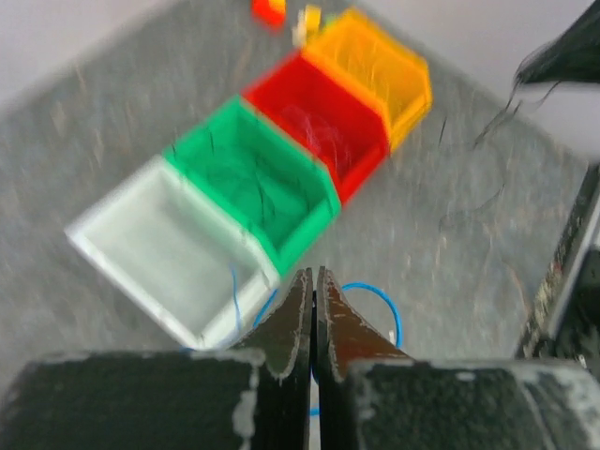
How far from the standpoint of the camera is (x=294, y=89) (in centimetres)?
56.0

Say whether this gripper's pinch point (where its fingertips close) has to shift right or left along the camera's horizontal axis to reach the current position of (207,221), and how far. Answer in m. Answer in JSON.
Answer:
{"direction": "left", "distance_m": 0.108}

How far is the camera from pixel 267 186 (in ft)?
1.746

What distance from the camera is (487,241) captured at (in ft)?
1.868

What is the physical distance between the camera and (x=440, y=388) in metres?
0.031

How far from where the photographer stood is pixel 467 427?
0.095ft

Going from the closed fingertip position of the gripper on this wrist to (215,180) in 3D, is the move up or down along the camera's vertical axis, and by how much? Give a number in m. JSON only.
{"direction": "up", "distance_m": 0.076}

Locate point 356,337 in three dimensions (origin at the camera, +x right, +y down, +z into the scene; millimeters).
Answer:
(12, 23, 84)

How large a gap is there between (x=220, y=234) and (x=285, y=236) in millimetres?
88

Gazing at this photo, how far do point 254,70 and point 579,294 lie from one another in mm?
575

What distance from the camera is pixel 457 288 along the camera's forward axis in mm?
533

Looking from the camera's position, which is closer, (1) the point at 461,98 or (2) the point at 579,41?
(2) the point at 579,41

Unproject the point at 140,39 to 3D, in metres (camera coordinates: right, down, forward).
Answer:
(-0.230, -0.268, 0.591)

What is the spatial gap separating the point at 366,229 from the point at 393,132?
13.9cm

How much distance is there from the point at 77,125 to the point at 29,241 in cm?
15.9

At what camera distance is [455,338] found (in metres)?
0.506

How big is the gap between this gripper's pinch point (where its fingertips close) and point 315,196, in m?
0.363

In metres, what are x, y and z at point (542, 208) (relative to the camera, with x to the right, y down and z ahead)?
(0.380, -0.026, 0.611)

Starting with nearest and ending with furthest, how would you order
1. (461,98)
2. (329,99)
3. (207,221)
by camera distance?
(207,221)
(329,99)
(461,98)

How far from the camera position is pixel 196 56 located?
23.55 inches

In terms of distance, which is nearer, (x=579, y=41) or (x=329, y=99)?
(x=579, y=41)

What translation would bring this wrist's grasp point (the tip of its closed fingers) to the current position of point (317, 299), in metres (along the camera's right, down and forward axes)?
(-0.001, 0.001, -0.039)

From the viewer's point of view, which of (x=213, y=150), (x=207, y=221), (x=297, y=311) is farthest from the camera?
(x=213, y=150)

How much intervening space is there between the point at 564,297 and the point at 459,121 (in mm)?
312

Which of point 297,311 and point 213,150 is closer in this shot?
point 297,311

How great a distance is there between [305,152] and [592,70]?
0.283m

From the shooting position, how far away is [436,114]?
64.3cm
